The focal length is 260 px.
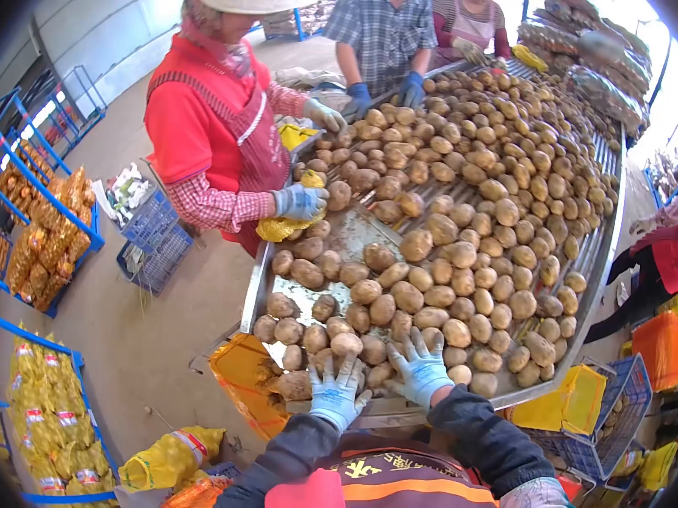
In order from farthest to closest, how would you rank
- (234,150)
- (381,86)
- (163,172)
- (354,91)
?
(381,86), (354,91), (234,150), (163,172)

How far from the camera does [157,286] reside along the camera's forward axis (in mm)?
1519

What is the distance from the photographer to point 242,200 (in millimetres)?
534

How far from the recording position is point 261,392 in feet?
2.838

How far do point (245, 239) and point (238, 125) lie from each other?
37.1cm

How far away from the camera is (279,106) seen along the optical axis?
26.56 inches

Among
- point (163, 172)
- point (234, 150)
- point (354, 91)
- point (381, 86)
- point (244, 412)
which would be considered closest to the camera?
point (163, 172)

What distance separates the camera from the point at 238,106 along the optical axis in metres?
0.444

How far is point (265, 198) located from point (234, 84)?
271 mm

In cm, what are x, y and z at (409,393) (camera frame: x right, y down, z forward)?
(13.2, 26.2, 42.5)

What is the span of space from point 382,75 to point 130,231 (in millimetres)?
1572

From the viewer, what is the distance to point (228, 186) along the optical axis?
21.79 inches

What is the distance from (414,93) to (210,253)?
1.529 m

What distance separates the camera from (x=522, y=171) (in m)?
0.588

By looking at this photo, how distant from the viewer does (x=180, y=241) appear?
159.2 centimetres

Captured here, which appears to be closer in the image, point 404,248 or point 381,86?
point 404,248

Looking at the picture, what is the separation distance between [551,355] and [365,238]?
0.555m

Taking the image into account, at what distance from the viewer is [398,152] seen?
0.686 metres

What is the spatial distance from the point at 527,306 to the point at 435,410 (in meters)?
0.325

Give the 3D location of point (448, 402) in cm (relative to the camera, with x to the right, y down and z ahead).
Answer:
(18.7, 25.3, 36.2)

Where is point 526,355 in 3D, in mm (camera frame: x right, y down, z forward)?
(419, 224, 436)

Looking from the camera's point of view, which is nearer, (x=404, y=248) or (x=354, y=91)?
(x=404, y=248)

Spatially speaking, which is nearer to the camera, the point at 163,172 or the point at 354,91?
the point at 163,172
